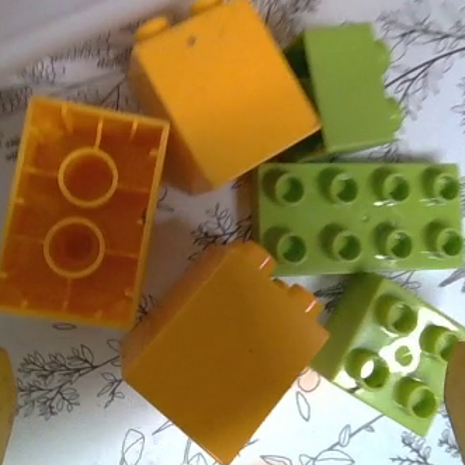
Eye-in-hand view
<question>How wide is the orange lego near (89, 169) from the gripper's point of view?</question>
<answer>The physical width of the orange lego near (89, 169) comes out to 3.1 cm.</answer>
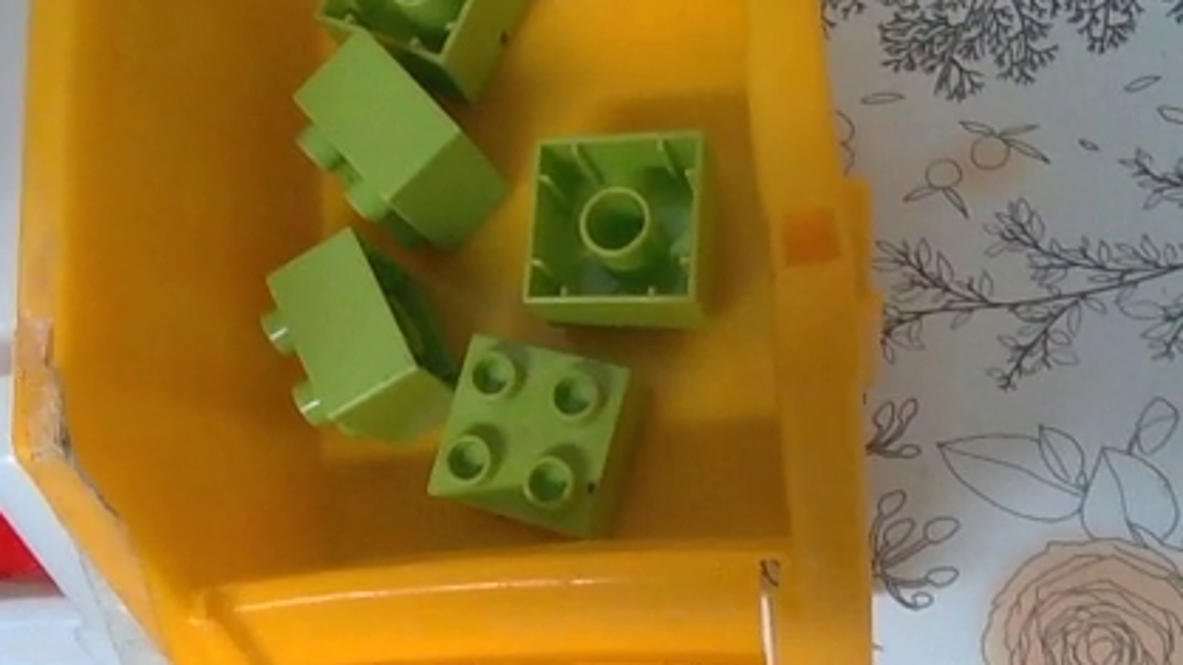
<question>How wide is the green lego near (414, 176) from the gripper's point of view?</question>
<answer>The physical width of the green lego near (414, 176) comes out to 2.3 cm.</answer>
